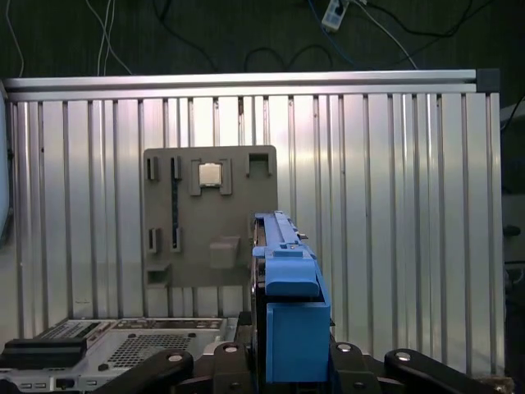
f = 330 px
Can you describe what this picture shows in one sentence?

A blue and black gripper reaches over a ridged metal surface holding a grey plate with slots and a small silver square piece, with part of an electronic device at the lower left.

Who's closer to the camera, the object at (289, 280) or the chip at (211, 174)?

the object at (289, 280)

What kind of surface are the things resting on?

A ridged, silver metal tabletop

